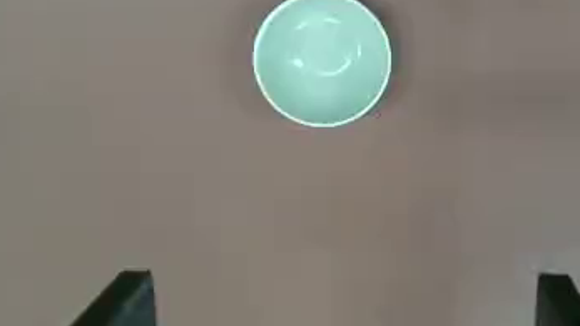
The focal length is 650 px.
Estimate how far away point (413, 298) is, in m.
0.674
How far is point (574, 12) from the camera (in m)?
0.621
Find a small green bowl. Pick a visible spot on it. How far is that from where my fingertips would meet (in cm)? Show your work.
Where the fingertips would meet: at (349, 285), depth: about 15.6 cm
Small green bowl: at (323, 52), depth: about 59.9 cm
Ahead = object depth - fingertip depth = 59.9 - 15.6 = 44.3 cm
Right of the fingertips: about -4.7 cm
Down from the fingertips: about -7.1 cm
Total distance = sqrt(ahead^2 + right^2 + down^2) = sqrt(44.3^2 + (-4.7)^2 + (-7.1)^2) = 45.1 cm
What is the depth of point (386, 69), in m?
0.578
